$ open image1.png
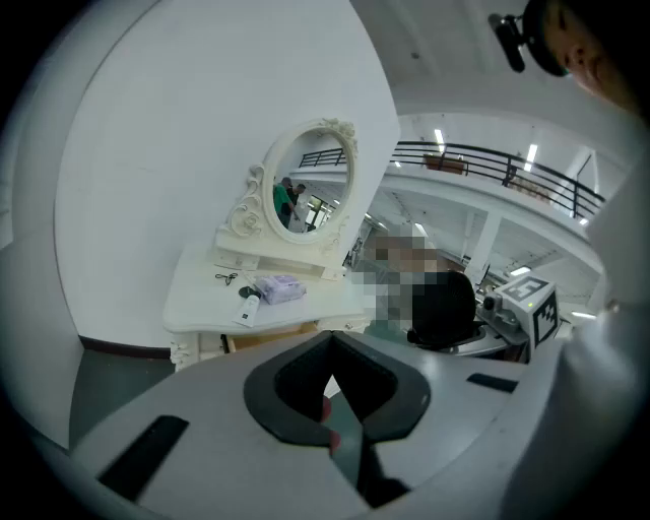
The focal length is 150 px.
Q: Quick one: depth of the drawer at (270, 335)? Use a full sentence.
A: From the lens, the drawer at (270, 335) is about 49.9 centimeters away.
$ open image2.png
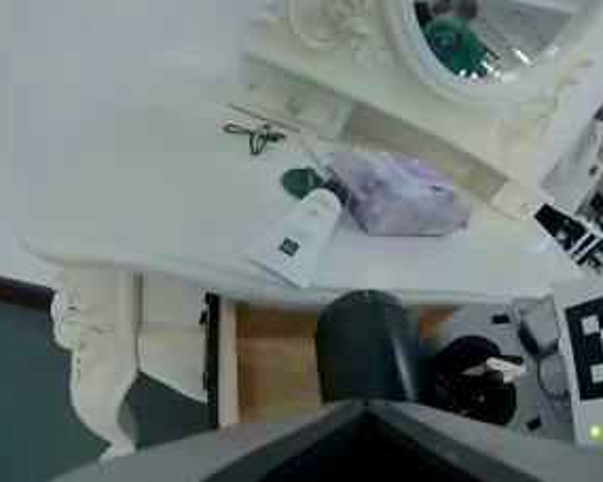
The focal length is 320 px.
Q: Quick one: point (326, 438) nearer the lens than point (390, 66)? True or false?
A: True
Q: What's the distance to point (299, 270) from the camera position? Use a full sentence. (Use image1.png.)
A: The estimated depth of point (299, 270) from the camera is 81.0 centimeters.
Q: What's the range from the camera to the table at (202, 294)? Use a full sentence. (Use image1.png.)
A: The distance from the camera to the table at (202, 294) comes out to 34.5 centimeters.
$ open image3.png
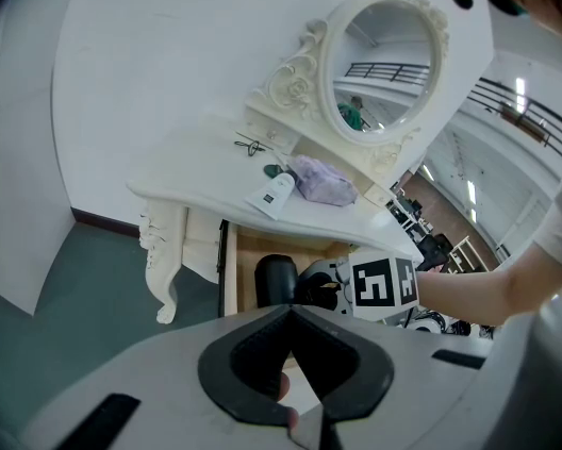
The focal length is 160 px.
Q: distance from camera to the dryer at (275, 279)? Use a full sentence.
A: The dryer at (275, 279) has a depth from the camera of 23.6 centimeters.
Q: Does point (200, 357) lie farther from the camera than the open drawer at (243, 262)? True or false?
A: False
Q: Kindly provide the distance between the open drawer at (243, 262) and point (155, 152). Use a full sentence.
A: The actual distance between the open drawer at (243, 262) and point (155, 152) is close to 24.5 centimeters.
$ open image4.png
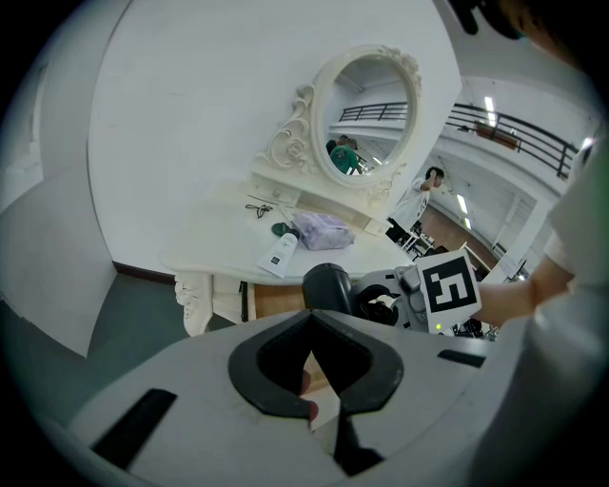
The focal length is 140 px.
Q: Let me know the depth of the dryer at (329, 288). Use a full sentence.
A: The range from the camera to the dryer at (329, 288) is 17.8 centimeters.
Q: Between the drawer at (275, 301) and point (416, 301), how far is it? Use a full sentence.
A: distance from point (416, 301) to the drawer at (275, 301) is roughly 30.6 centimeters
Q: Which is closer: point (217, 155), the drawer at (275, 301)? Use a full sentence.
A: Depth-wise, of point (217, 155) and the drawer at (275, 301), the nearer is the drawer at (275, 301).
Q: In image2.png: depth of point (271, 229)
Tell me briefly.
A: The distance between the lens and point (271, 229) is 24.6 centimeters.
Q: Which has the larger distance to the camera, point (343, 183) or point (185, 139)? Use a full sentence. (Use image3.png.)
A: Given point (343, 183) and point (185, 139), the farther one from the lens is point (343, 183).
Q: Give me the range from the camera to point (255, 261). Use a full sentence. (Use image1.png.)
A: Seen from the camera, point (255, 261) lies at a depth of 59.6 centimeters.
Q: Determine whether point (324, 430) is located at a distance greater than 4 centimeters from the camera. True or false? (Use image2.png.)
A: True
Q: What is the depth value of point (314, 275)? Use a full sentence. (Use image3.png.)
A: Relative to the camera, point (314, 275) sits at a depth of 26.4 centimeters.
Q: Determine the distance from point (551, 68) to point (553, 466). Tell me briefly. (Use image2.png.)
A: The straight-line distance between point (551, 68) and point (553, 466) is 79.7 centimeters.
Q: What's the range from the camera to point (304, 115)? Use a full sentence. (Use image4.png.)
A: Seen from the camera, point (304, 115) lies at a depth of 40.1 centimeters.
